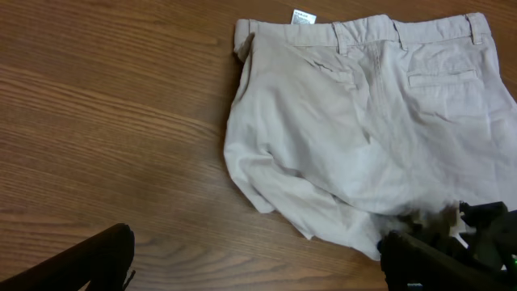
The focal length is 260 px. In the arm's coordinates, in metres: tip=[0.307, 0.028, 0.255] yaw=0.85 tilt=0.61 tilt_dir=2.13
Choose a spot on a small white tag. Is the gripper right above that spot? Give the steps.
Small white tag: at (302, 18)
Where the gripper would land: (219, 195)
Error right in the picture ≈ 0.119 m
Error up in the picture ≈ 0.272 m
Picture right, in the arm's axes = (cos(yaw), sin(yaw)) = (cos(0.85), sin(0.85)) = (0.660, 0.751)
Picture up, in the arm's axes = (-sin(yaw), cos(yaw)) = (-0.751, 0.660)
Move = error right * picture right + error up * picture up = 0.119 * (0.660, 0.751) + 0.272 * (-0.751, 0.660) = (-0.126, 0.269) m
New position = tip + move = (0.307, 0.028) + (-0.126, 0.269) = (0.181, 0.297) m
Distance to move = sqrt((-0.126)^2 + 0.269^2) = 0.297 m
Lined up (within 0.02 m)? 0.297 >= 0.02, so no
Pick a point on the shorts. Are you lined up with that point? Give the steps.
Shorts: at (318, 152)
Where the gripper would land: (219, 195)
Error right in the picture ≈ 0.111 m
Error up in the picture ≈ 0.055 m
Picture right, in the arm's axes = (cos(yaw), sin(yaw)) = (cos(0.85), sin(0.85)) = (0.660, 0.751)
Picture up, in the arm's axes = (-sin(yaw), cos(yaw)) = (-0.751, 0.660)
Move = error right * picture right + error up * picture up = 0.111 * (0.660, 0.751) + 0.055 * (-0.751, 0.660) = (0.032, 0.120) m
New position = tip + move = (0.307, 0.028) + (0.032, 0.120) = (0.339, 0.148) m
Distance to move = sqrt(0.032^2 + 0.120^2) = 0.124 m
Lined up (within 0.02 m)? 0.124 >= 0.02, so no
